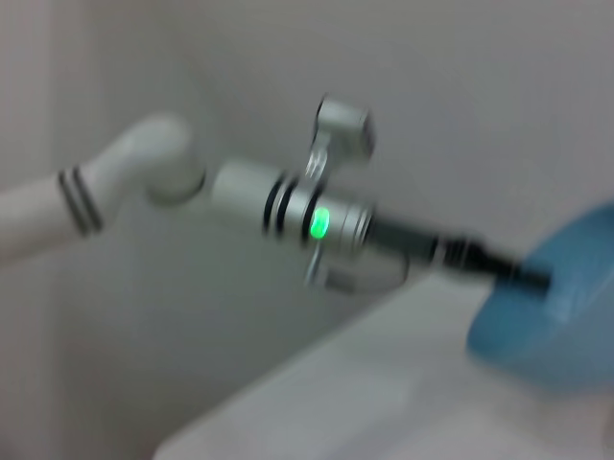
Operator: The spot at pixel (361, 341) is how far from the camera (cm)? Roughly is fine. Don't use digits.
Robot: Seventy-eight centimetres
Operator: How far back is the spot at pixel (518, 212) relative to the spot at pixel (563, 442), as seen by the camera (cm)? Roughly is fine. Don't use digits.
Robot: Thirty-three centimetres
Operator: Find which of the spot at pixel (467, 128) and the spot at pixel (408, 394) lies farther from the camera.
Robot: The spot at pixel (467, 128)
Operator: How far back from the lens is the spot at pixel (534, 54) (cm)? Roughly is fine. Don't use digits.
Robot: Sixty-one centimetres
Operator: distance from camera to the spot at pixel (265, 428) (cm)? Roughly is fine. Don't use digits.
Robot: Sixty-nine centimetres
